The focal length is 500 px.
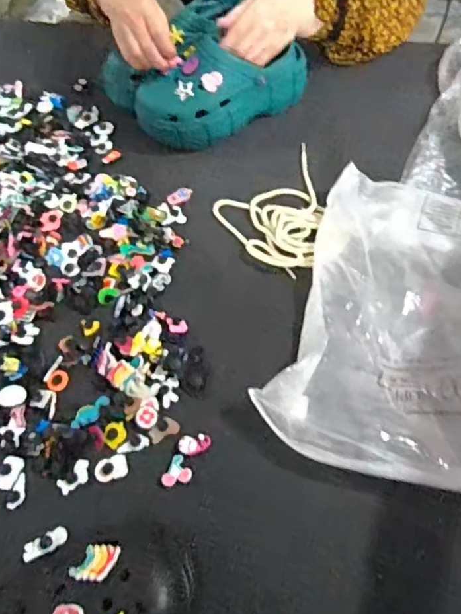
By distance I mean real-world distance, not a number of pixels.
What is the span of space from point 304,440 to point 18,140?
60.4 centimetres

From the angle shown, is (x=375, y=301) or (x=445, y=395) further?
(x=375, y=301)

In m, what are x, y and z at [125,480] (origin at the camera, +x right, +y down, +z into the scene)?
(-0.102, 0.169, 0.503)

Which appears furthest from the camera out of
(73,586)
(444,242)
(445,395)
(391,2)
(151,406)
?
(391,2)

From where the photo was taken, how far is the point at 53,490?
504 mm

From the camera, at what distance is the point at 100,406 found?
1.780ft

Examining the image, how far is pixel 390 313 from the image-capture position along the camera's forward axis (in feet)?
1.784

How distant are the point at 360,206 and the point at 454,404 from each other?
26.5cm

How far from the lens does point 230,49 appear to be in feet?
2.245

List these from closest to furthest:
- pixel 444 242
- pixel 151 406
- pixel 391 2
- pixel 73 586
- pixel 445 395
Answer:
1. pixel 73 586
2. pixel 445 395
3. pixel 151 406
4. pixel 444 242
5. pixel 391 2

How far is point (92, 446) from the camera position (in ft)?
1.705

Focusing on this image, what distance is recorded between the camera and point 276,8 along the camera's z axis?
2.176ft

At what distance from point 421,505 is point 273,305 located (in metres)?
0.252

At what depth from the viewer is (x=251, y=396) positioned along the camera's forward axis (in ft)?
1.632

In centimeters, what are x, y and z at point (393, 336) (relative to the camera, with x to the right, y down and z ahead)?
(17.4, 3.1, 53.3)

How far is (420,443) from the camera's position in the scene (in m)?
0.481

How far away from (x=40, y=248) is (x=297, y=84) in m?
0.434

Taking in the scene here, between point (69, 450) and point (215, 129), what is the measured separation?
0.467 meters

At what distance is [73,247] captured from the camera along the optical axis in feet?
2.100

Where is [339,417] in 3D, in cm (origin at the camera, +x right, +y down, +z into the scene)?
(10.8, 10.8, 49.8)

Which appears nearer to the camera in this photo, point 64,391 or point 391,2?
point 64,391

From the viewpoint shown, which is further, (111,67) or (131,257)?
(111,67)

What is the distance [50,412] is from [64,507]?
9.8cm
